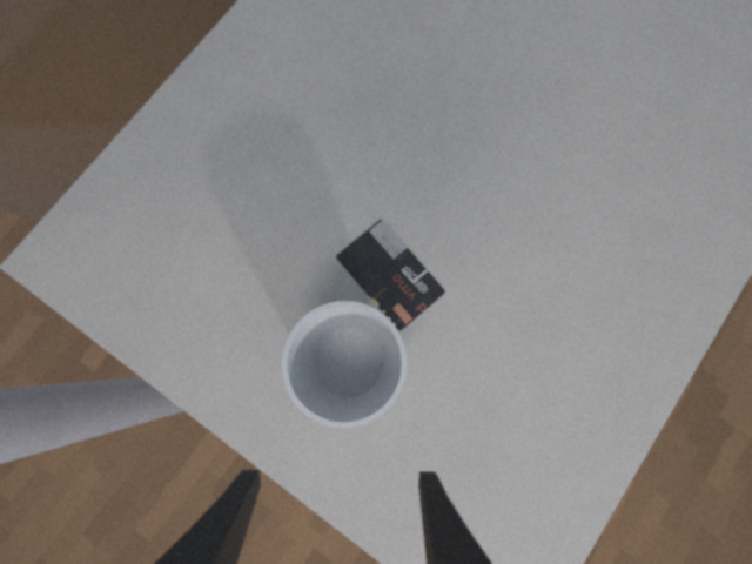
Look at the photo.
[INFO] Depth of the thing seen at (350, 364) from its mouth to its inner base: 2.8 inches
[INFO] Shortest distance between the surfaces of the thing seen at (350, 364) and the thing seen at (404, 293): 0.7 inches
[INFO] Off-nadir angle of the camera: 10°
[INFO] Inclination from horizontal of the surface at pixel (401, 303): 0°
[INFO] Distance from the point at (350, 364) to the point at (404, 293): 3.0 inches
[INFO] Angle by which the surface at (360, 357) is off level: 0°
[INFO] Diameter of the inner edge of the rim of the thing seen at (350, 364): 3.0 inches
